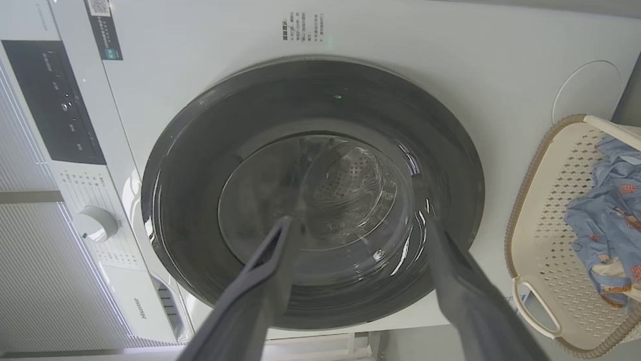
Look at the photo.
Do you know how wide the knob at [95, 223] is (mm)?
54 mm.
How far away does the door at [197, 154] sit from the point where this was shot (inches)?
15 in.
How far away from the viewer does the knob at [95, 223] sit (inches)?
17 in.
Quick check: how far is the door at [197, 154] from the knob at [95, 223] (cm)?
20 cm.
